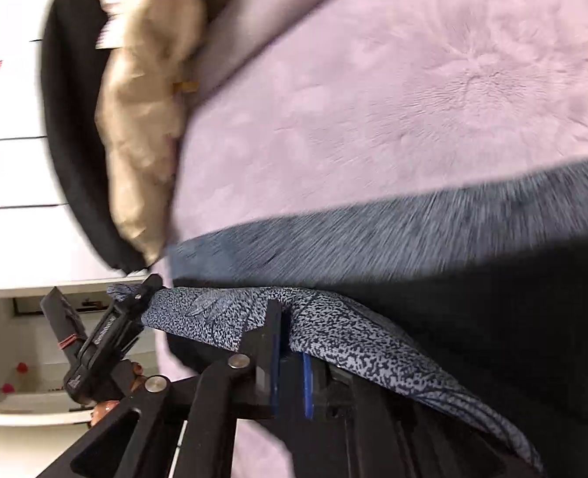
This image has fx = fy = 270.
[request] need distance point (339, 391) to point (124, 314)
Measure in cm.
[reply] ~22.4 centimetres.
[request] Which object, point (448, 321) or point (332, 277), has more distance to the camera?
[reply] Point (332, 277).
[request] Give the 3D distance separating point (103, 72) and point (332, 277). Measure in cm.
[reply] ~35.0 centimetres.
